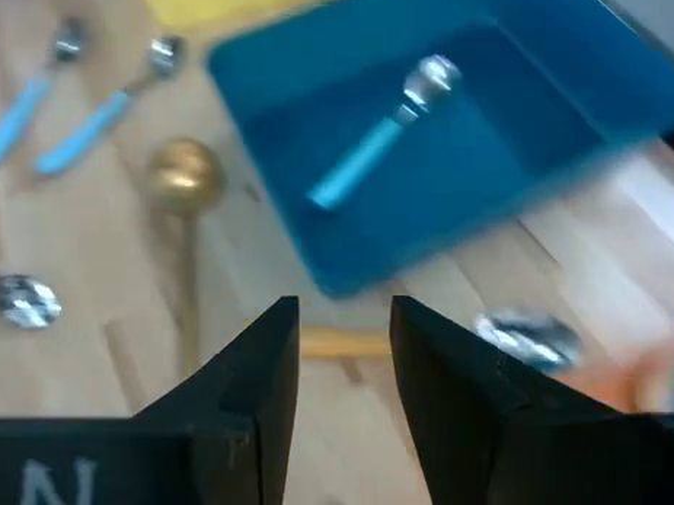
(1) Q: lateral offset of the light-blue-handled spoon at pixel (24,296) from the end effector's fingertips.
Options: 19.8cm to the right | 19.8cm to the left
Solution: 19.8cm to the left
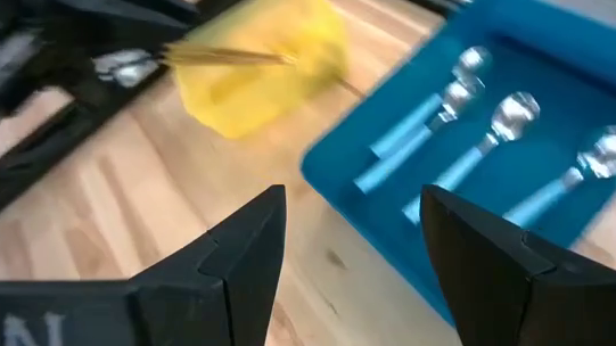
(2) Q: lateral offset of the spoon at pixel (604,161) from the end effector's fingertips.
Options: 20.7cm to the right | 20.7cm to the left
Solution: 20.7cm to the right
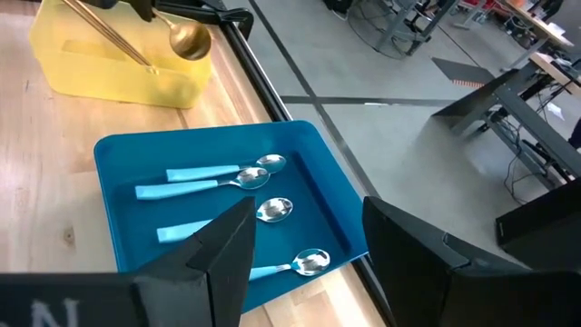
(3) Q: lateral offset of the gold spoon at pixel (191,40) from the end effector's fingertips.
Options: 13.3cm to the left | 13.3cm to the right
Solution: 13.3cm to the left
